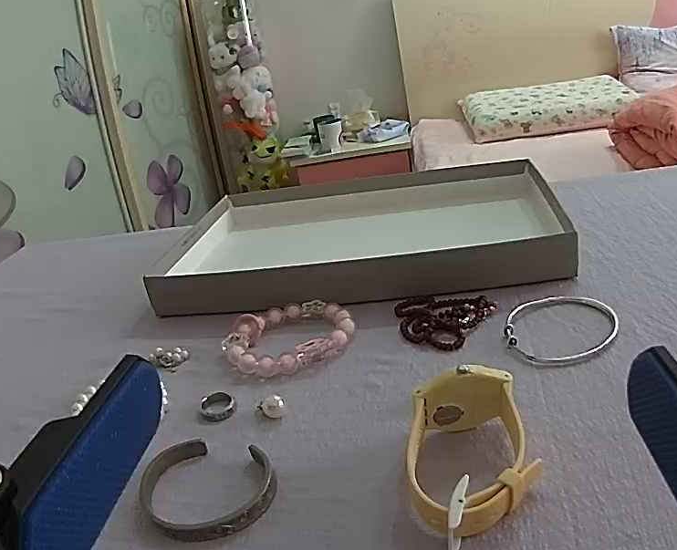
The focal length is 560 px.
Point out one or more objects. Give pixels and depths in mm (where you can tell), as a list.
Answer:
- thin silver bangle (562,330)
- yellow watch (468,460): 248 mm
- grey tray (361,282): 397 mm
- pink bead bracelet (290,337)
- dark red beads (443,316): 359 mm

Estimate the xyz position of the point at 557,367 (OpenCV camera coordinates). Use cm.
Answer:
(11.9, 5.4, 29.3)

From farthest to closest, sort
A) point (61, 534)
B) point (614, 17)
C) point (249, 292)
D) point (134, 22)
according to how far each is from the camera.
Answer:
point (614, 17) > point (134, 22) > point (249, 292) > point (61, 534)

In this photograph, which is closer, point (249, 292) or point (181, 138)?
point (249, 292)

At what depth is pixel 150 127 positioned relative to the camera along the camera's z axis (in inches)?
74.43

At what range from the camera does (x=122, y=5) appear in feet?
5.548

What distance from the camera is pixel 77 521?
79mm

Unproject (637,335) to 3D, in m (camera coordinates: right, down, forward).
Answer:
(0.175, 0.040, 0.299)

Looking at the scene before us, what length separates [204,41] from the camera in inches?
91.67

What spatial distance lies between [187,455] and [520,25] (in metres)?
2.293

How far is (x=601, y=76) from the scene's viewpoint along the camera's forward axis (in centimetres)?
205.5

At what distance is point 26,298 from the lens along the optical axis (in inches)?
20.99

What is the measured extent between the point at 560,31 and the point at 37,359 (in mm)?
2318

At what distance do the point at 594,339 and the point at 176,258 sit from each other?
349 millimetres

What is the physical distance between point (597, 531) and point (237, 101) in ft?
7.362

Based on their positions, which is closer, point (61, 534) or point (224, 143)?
point (61, 534)

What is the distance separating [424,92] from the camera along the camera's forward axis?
2248 mm

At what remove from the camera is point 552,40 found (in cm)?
209.9
